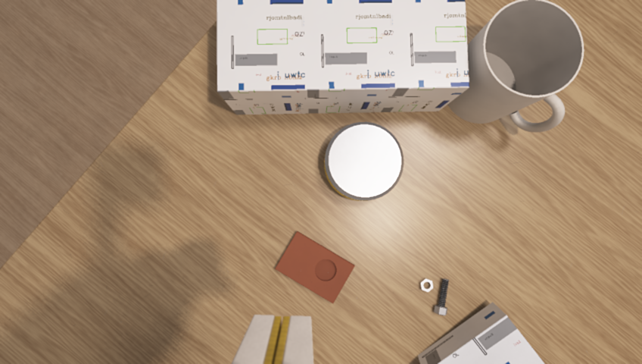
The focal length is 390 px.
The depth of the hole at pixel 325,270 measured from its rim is 4 mm.
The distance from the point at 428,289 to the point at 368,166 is 154 mm.
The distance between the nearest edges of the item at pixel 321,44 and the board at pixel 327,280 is 134 mm.
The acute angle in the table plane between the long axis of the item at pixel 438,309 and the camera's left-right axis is 80 deg.
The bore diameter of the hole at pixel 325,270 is 24 mm.
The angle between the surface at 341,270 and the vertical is 90 deg.
